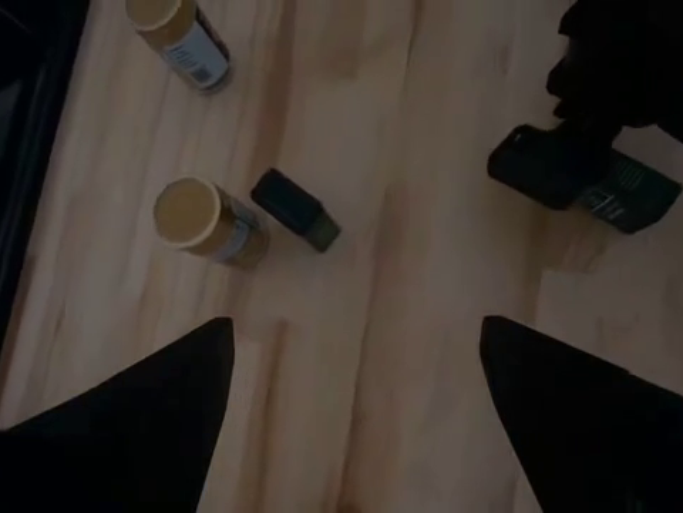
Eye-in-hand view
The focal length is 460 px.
Query: What's the approach-axis offset to the tan-lidded jar located at (x=209, y=227) from the fingertips in cm? No need to be exact. Just the number.
Result: 23
Query: With respect to the gripper, is the tan-lidded jar located at (x=209, y=227) located on the left or on the right?
Result: left
